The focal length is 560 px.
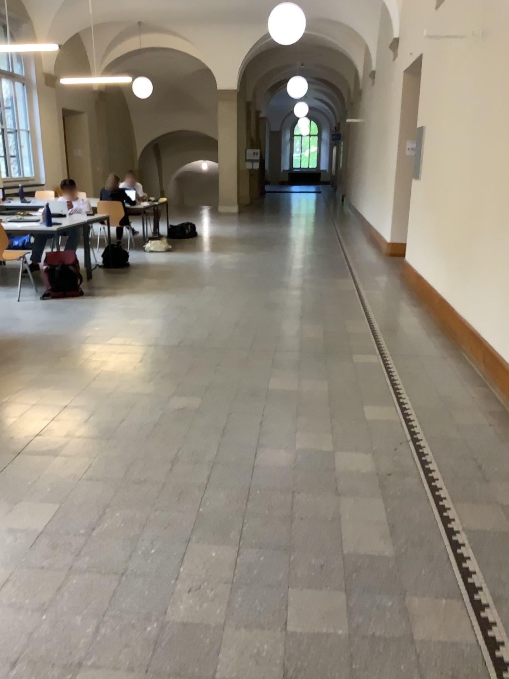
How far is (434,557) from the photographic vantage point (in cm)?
217

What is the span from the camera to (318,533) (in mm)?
2305

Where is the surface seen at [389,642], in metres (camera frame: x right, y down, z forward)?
(0.43, 0.97, 1.78)

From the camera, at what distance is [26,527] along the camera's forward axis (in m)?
2.32

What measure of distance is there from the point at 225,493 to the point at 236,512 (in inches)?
6.3

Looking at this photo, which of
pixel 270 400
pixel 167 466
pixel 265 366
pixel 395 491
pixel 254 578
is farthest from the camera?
pixel 265 366

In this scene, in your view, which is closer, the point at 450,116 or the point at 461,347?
the point at 461,347

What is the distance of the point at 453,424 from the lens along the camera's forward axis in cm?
328

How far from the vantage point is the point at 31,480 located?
2664 mm

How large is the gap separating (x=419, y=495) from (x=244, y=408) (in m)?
1.27

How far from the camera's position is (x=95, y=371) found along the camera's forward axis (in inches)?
161

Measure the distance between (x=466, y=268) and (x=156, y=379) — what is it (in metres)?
2.66

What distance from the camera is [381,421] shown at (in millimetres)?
3318

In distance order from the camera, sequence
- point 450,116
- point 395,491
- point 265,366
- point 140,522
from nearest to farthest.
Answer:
point 140,522 < point 395,491 < point 265,366 < point 450,116

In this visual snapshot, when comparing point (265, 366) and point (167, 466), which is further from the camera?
point (265, 366)

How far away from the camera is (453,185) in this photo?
16.1 feet

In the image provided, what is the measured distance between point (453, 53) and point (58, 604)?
486cm

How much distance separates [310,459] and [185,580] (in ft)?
3.45

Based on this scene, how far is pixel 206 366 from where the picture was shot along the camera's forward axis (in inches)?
167

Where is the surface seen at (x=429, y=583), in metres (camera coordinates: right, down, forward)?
(0.63, 0.90, 2.03)

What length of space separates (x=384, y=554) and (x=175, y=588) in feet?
2.65

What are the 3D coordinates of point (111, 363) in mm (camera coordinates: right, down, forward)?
(-1070, 236, 4250)

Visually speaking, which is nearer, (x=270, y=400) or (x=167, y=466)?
(x=167, y=466)
